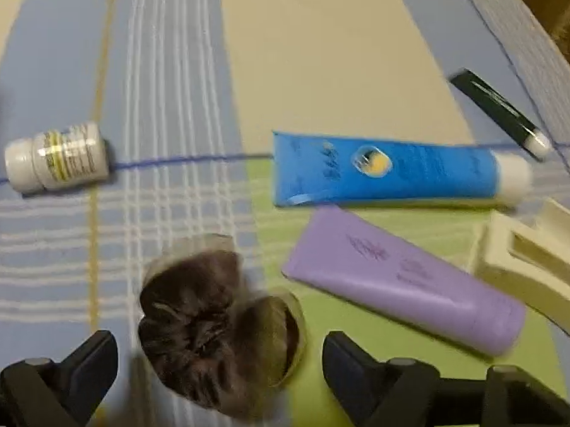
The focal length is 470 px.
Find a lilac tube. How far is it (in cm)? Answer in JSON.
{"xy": [406, 288], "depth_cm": 18.7}
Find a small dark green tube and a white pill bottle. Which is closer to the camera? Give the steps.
Small dark green tube: at (500, 112), depth ≈ 26.4 cm
White pill bottle: at (56, 154), depth ≈ 20.3 cm
Compare the depths: 20.3 < 26.4
Closer: white pill bottle
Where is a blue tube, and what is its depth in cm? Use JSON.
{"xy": [396, 168], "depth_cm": 22.2}
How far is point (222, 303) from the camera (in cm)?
14.1
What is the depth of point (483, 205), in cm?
23.5
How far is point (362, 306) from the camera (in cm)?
20.2
